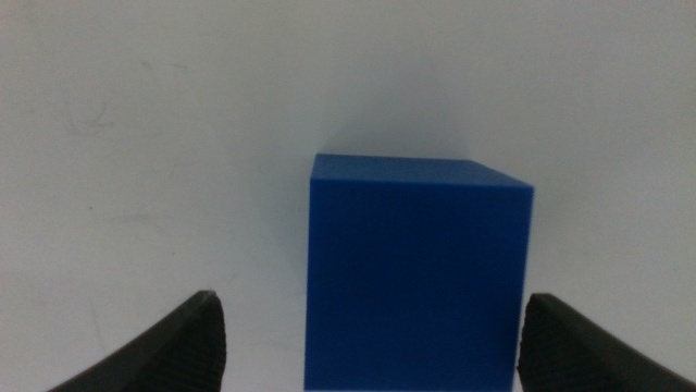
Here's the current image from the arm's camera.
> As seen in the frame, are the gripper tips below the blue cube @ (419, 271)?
yes
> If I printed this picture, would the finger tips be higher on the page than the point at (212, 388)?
yes
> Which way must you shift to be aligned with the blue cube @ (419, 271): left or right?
right
